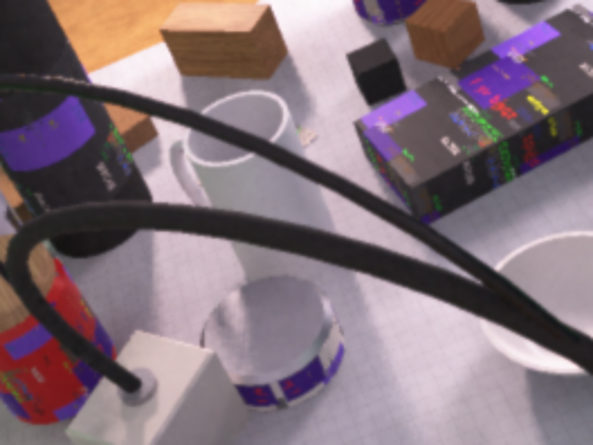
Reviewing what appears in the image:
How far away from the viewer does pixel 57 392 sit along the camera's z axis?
2.243ft

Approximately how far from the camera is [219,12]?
2.990ft

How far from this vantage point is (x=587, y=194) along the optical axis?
2.335 ft

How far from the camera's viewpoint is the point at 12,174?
770 millimetres

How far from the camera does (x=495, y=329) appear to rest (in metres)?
0.632

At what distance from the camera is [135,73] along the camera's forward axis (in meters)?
0.982

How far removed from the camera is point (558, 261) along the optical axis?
2.166ft

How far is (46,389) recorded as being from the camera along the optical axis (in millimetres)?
679

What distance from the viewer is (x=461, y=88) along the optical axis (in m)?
0.766
